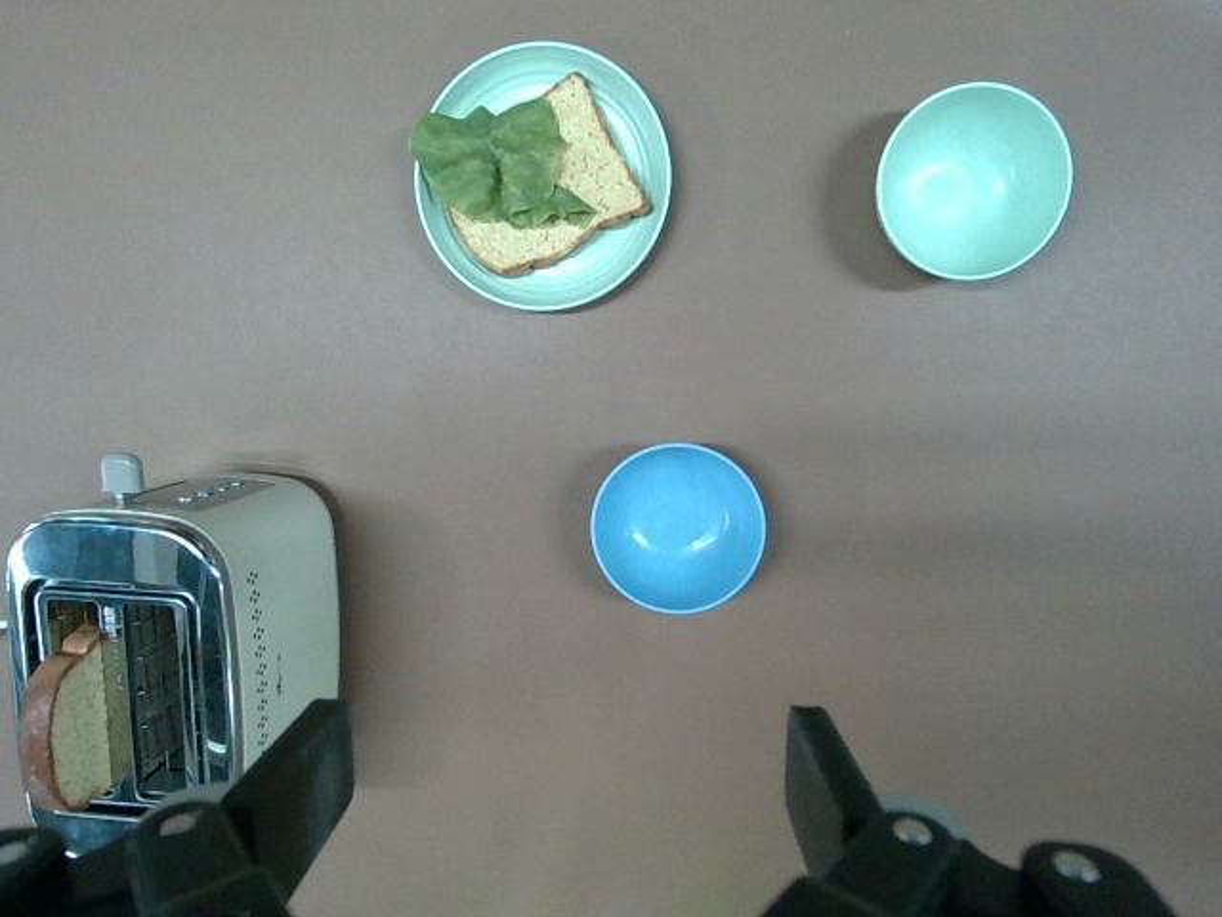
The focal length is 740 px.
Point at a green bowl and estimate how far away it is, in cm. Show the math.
Location: (974, 186)
Endpoints: (974, 83), (974, 279)
Size in the image = 279 - 83 = 196 px
True size ≈ 13.5 cm
Distance from the camera = focal length * true size / size in the image = 740 * 13.5 / 196 = 51.0 cm
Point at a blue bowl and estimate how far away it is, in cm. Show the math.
Location: (676, 520)
Endpoints: (590, 528), (764, 528)
Size in the image = 764 - 590 = 174 px
True size ≈ 13.9 cm
Distance from the camera = focal length * true size / size in the image = 740 * 13.9 / 174 = 59.1 cm
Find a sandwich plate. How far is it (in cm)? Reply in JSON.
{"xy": [516, 75], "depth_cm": 57.1}
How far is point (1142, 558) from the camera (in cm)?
60.3
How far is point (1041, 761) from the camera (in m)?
0.633
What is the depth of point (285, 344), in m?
0.625
